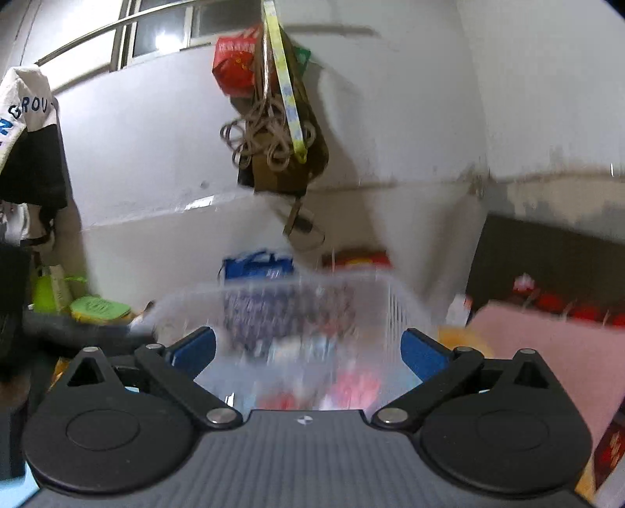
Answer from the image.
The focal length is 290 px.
camera-to-blurred basket located at 402,301 distance ... 26 cm.
depth offset the pink blanket located at 547,344 relative to the spot at 483,373 ... 45 cm.
depth at the spot at 167,383 ... 7 cm.
measured depth of the spot at 434,197 ... 111 cm.
viewer distance to the spot at 420,151 ... 107 cm.
the spot at 183,171 z-depth ... 101 cm.
the spot at 220,25 depth value ... 93 cm.
